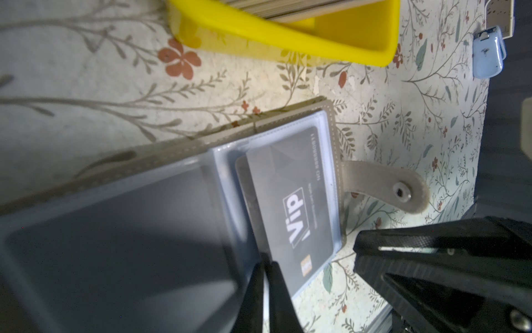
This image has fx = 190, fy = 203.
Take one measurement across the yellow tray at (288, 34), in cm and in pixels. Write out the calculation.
Actual size ≈ 9.2 cm
Opposite edges: (172, 33), (398, 33)
Apparent size = 398 − 172 = 226 px
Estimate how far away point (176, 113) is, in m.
0.075
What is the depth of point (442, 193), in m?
0.282
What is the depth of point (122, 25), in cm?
6.3
